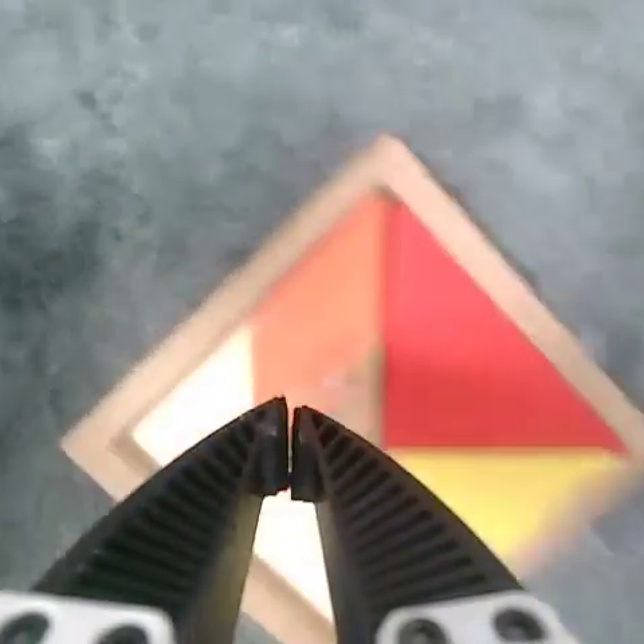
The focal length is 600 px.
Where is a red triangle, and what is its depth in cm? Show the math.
Pixel: (471, 383)
Endpoints: (387, 444), (515, 325)
Apparent size = √((515 − 387)² + (444 − 325)²) = 175 px
Real size ≈ 4.8 cm
Depth = focal length × real size / apparent size = 600 × 4.8 / 175 = 16.5 cm
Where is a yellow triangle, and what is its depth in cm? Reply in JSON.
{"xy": [513, 495], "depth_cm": 17.5}
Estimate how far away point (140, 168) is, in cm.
16.1
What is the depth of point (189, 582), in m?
0.081
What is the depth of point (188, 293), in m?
0.167
